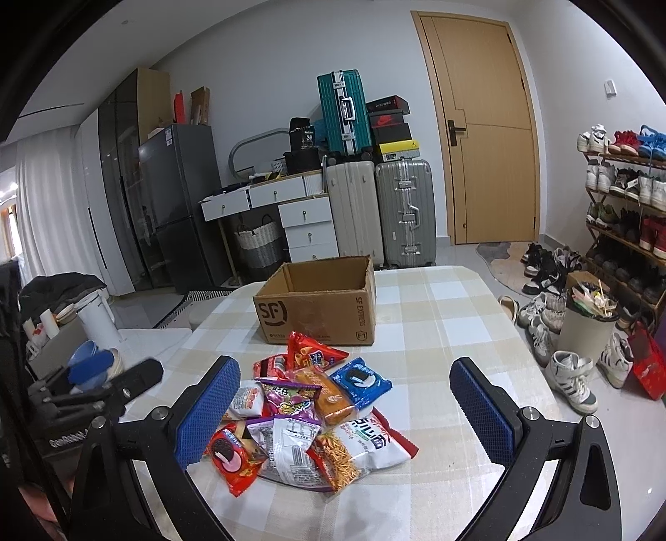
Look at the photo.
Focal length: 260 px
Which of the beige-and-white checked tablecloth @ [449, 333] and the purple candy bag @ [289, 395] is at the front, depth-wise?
purple candy bag
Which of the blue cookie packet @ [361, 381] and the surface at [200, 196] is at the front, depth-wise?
blue cookie packet @ [361, 381]
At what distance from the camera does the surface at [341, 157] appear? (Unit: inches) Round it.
70
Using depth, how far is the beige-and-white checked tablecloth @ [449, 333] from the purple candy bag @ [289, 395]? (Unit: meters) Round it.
0.31
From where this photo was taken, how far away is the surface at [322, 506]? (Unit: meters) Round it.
0.21
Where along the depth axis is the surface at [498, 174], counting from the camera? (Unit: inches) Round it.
87
